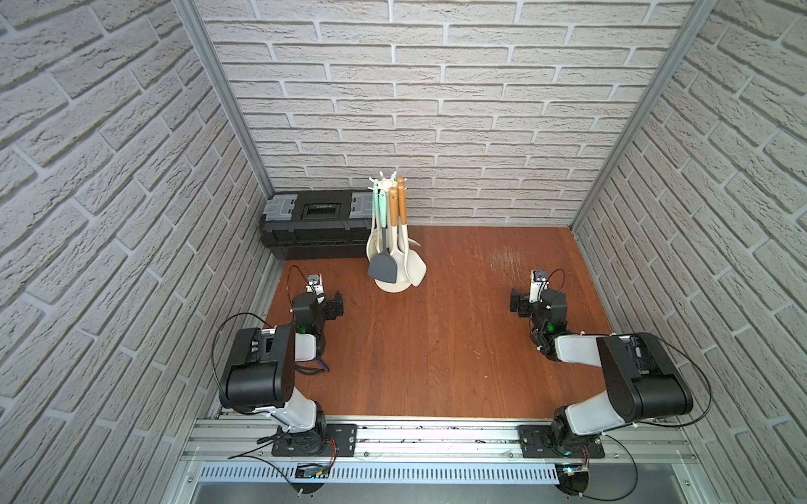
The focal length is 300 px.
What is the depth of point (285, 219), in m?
0.998
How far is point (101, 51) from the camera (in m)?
0.521
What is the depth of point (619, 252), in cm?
100.8
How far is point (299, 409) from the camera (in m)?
0.592
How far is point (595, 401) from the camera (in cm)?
56.9
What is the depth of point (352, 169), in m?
1.075
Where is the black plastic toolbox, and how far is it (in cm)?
(294, 225), 98.5 cm
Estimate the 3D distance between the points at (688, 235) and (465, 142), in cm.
64.7
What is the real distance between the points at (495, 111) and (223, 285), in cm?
95.2
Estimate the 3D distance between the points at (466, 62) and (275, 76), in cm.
52.2
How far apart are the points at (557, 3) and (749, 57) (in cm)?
40.4
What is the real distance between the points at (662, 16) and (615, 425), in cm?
92.8
